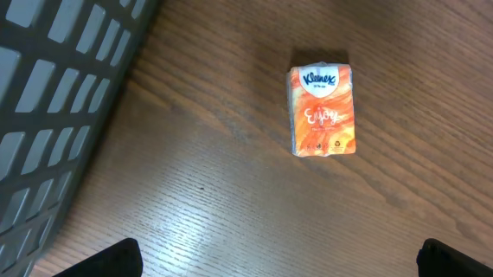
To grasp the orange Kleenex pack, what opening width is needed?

5.3 cm

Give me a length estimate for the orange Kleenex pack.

7.5 cm

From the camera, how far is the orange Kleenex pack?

22.9 cm

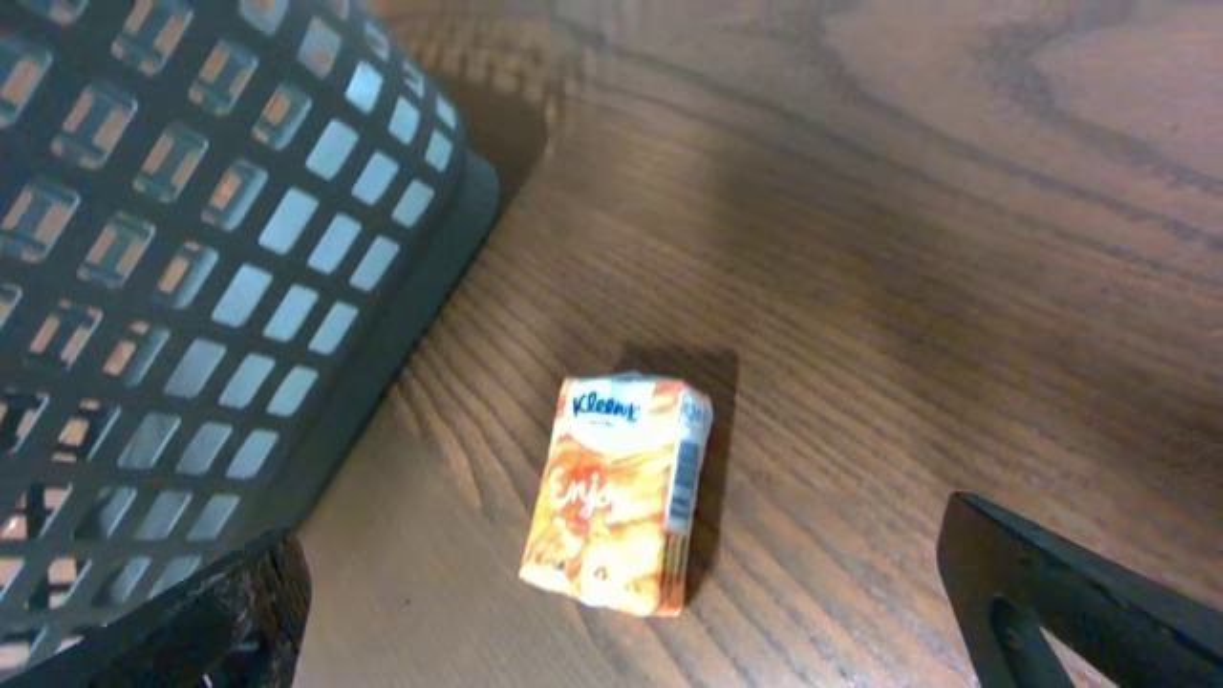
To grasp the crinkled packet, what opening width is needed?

5.2 cm

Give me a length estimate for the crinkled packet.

7.7 cm

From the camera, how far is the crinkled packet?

19.7 cm

